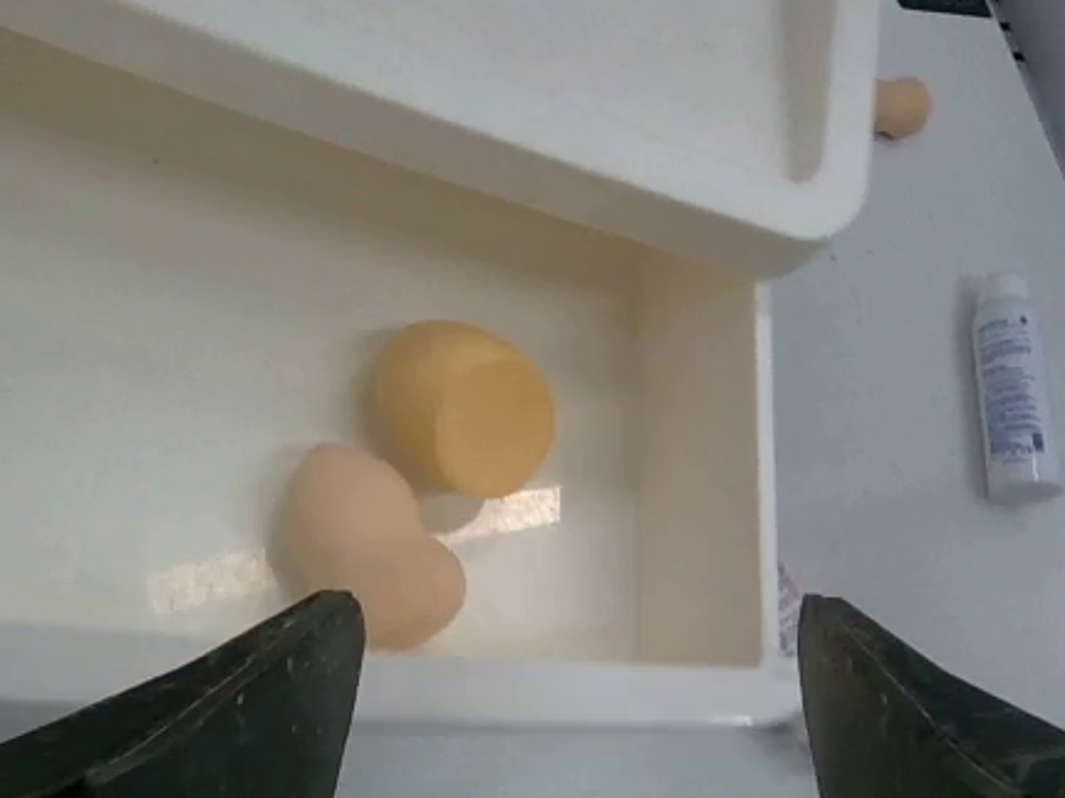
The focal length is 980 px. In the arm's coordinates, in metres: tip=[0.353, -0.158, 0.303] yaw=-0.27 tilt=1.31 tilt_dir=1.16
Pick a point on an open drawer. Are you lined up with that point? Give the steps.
Open drawer: at (712, 486)
Going straight down, the gripper lands at: (449, 688)
Error right in the picture ≈ 0.074 m
Error up in the picture ≈ 0.065 m
Picture right, in the arm's axes = (cos(yaw), sin(yaw)) = (cos(-0.27), sin(-0.27)) = (0.964, -0.267)
Picture up, in the arm's axes = (-sin(yaw), cos(yaw)) = (0.267, 0.964)
Move = error right × picture right + error up × picture up = 0.074 × (0.964, -0.267) + 0.065 × (0.267, 0.964) = (0.089, 0.043) m
Target = tip + move = (0.353, -0.158) + (0.089, 0.043) = (0.442, -0.115) m
Distance to move = √(0.089² + 0.043²) = 0.099 m
Lined up (within 0.02 m)? 0.099 ≥ 0.02, so no
